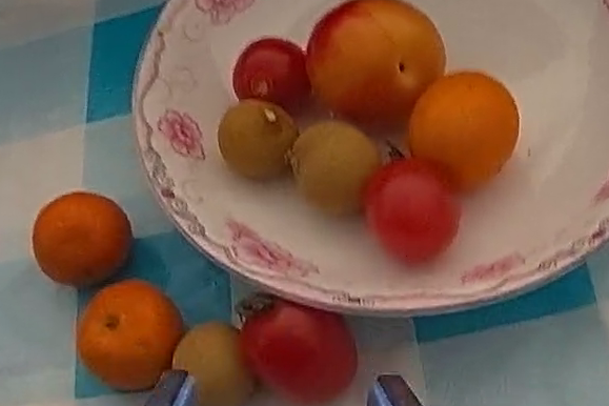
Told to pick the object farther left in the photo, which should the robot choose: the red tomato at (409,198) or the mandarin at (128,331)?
the mandarin
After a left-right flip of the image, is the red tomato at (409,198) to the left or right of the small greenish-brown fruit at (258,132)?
left
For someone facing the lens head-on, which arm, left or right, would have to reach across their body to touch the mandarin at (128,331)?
left
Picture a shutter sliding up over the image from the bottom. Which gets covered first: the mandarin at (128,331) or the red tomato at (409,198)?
the mandarin
